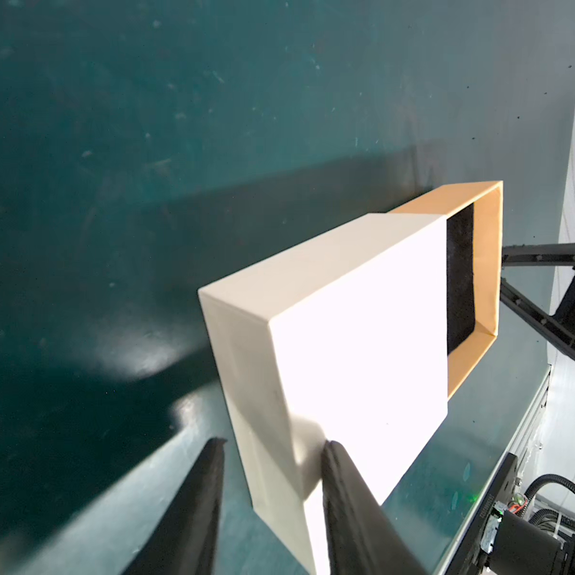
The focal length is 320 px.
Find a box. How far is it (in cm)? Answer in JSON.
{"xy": [325, 324], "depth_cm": 8.5}
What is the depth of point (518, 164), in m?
0.281
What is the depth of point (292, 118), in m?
0.112
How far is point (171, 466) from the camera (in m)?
0.102
